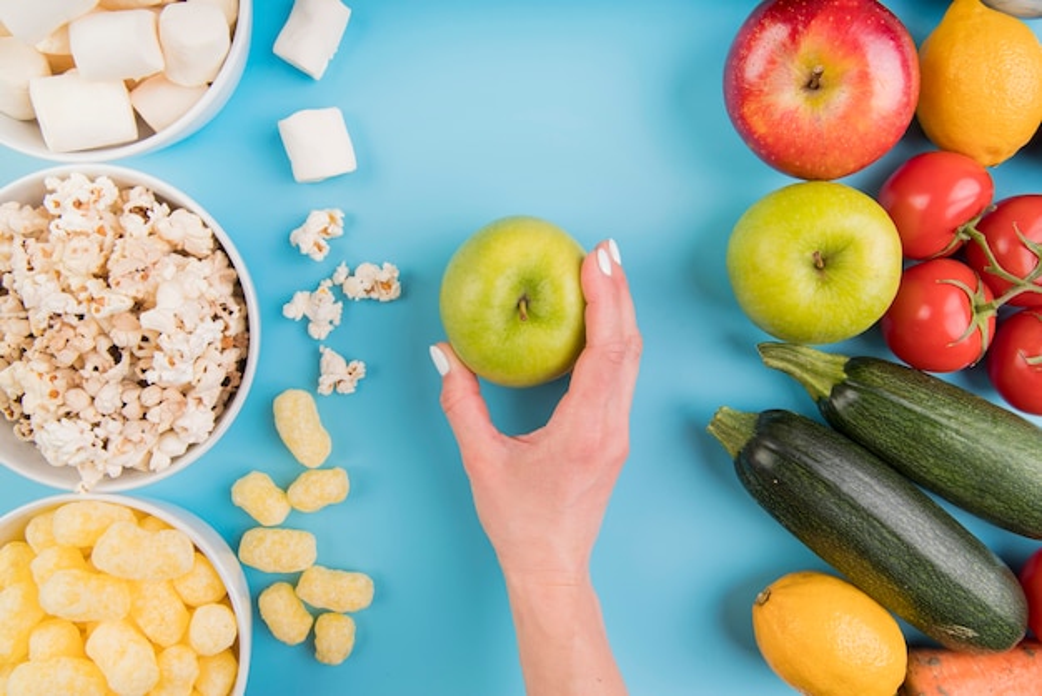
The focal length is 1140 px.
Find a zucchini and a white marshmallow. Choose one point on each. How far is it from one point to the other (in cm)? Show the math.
Zucchini: pixel (876, 530), depth ≈ 48.1 cm
White marshmallow: pixel (82, 112), depth ≈ 46.0 cm
Difference across the image ≈ 37.0 cm
Depth difference = 48.1 − 46.0 = 2.1 cm
Distance = √(difference across the image² + depth difference²) = √(37.0² + 2.1²) = 37.1 cm
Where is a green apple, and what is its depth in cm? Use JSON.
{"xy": [814, 262], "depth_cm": 46.2}
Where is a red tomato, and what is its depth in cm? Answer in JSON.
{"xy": [939, 317], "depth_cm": 47.6}
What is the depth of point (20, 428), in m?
0.461
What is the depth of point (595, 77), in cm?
51.7
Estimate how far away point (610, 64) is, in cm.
51.7
